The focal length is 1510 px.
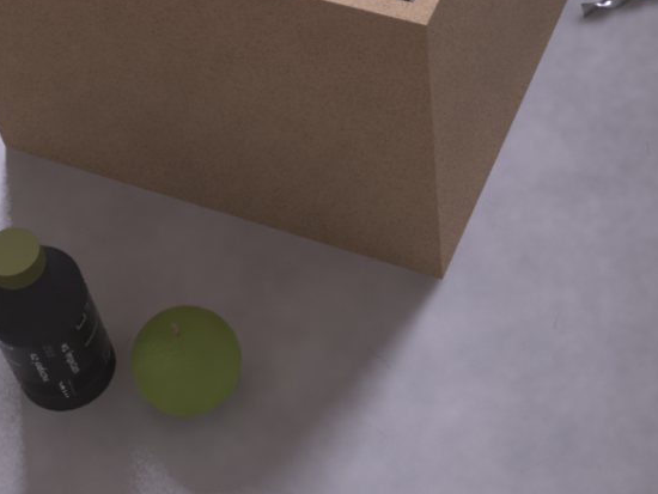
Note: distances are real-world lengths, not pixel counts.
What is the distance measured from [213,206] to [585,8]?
27.4 centimetres

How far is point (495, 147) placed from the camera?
0.914m

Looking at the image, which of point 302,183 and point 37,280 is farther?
point 302,183

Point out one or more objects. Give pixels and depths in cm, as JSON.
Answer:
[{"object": "bottle", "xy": [44, 321], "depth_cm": 78.4}]

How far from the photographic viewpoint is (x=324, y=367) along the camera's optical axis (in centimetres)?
85.6

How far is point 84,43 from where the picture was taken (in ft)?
2.721

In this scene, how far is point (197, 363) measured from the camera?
80.5cm

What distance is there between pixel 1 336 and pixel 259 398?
149 mm

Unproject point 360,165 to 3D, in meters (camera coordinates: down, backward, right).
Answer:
(-0.044, -0.817, 0.017)

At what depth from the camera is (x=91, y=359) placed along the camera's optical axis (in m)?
0.832

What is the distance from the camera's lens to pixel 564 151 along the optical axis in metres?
0.923

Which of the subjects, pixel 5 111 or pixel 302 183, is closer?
pixel 302 183

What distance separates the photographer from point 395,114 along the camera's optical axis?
76.6 cm

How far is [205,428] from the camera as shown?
2.760 ft

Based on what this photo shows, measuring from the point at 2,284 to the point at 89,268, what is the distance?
0.461 ft

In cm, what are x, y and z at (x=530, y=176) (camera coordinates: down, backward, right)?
(-4.3, -91.5, 12.2)
